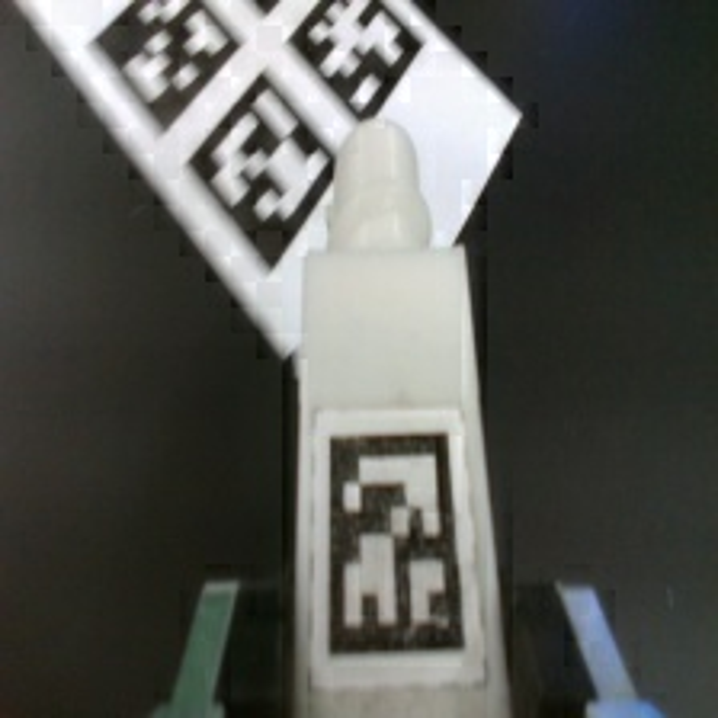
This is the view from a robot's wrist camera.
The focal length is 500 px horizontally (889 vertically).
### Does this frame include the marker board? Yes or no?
yes

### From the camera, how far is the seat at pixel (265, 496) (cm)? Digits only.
can't see any seat

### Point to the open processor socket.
open processor socket not visible

